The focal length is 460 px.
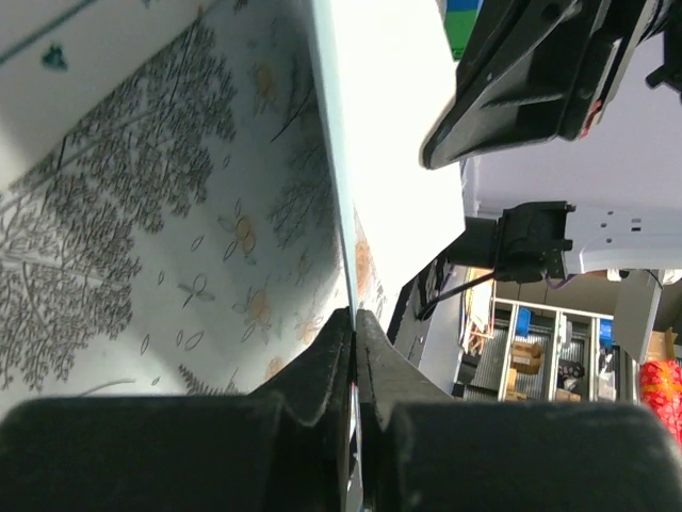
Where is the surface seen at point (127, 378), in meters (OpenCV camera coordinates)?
(-0.065, 0.037, 0.141)

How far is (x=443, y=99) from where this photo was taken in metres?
0.202

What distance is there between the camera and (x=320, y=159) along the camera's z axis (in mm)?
243

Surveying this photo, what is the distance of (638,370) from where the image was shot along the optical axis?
373.6cm

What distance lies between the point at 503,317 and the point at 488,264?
4.101m

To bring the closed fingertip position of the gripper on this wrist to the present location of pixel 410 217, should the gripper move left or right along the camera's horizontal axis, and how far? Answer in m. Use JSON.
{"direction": "right", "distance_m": 0.031}

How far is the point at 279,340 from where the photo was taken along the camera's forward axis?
227mm

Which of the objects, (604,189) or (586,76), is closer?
(586,76)

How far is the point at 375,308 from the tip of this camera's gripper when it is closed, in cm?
22.4

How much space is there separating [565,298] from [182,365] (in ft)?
14.671

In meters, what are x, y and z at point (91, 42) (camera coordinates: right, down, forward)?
(-0.062, -0.053, 0.115)

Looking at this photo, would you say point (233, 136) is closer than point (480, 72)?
Yes

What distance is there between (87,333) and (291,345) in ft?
0.410

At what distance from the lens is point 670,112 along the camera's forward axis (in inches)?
26.53

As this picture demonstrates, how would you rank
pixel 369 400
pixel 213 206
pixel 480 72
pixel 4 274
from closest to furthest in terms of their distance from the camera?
pixel 369 400 < pixel 4 274 < pixel 213 206 < pixel 480 72

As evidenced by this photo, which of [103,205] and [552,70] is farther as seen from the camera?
[552,70]

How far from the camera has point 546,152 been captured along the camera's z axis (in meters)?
0.791

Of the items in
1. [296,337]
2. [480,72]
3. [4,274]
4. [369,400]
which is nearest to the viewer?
[369,400]

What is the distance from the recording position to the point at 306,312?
25.2cm

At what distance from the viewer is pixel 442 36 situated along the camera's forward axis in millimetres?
182

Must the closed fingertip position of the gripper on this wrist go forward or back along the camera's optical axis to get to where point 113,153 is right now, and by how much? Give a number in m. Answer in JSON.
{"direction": "back", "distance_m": 0.022}

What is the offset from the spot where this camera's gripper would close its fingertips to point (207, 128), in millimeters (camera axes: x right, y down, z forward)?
(-50, -64, 11)

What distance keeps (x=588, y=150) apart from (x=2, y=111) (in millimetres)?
841

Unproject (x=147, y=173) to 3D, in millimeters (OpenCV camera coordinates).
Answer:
(-57, -24, 138)

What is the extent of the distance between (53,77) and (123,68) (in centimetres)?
2.1

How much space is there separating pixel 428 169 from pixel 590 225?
34.1cm

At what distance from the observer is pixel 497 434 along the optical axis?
0.103ft
